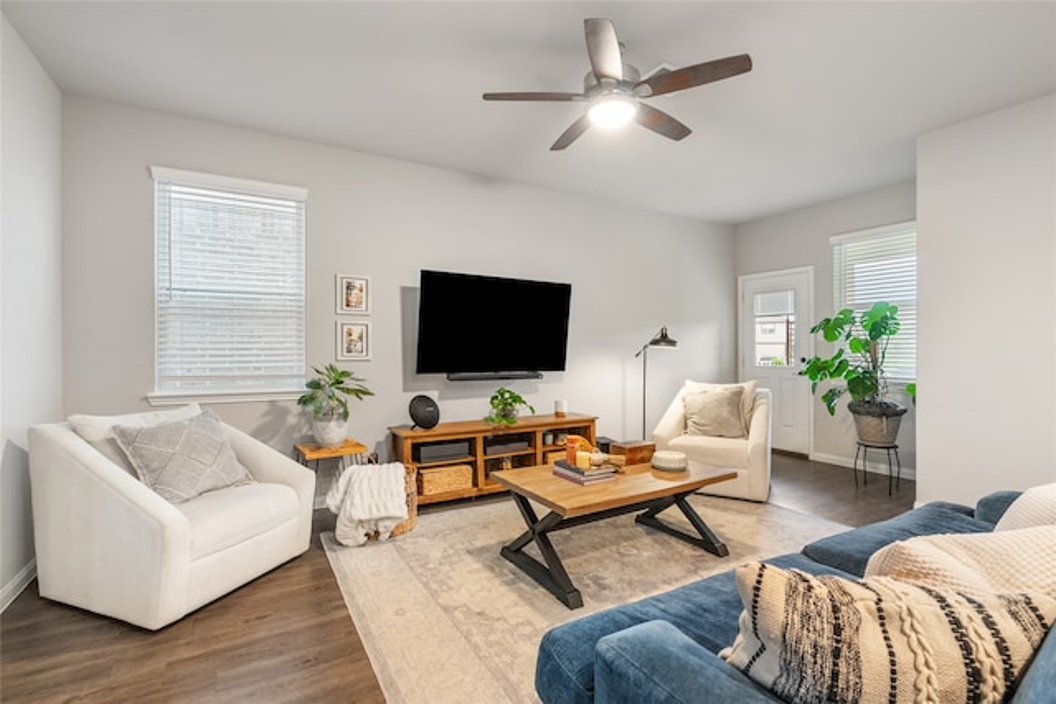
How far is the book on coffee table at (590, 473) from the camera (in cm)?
273.8
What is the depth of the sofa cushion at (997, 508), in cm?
198.5
